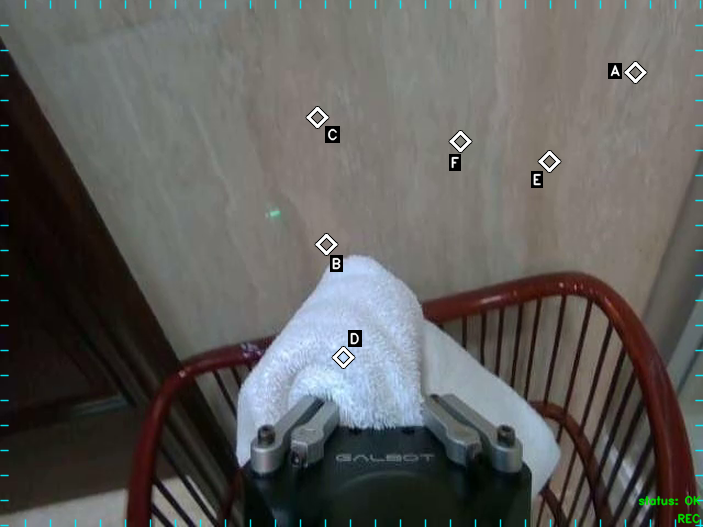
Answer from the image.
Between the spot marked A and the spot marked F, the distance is 0.125 meters.
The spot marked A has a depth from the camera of 0.251 meters.
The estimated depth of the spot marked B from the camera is 0.304 meters.
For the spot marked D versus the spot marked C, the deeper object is the spot marked C.
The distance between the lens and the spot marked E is 0.279 meters.
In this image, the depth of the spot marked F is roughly 0.267 meters.
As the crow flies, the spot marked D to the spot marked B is 0.160 meters.
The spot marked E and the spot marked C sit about 0.183 meters from each other.
